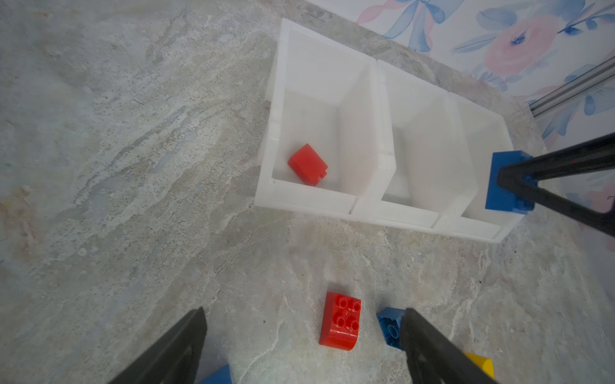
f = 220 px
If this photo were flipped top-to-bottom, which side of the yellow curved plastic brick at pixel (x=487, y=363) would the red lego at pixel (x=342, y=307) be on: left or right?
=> Left
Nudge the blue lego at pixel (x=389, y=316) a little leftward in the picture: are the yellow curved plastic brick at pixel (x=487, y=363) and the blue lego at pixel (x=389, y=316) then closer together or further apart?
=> Further apart
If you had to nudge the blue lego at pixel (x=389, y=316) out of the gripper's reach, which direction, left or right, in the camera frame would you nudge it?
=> Right
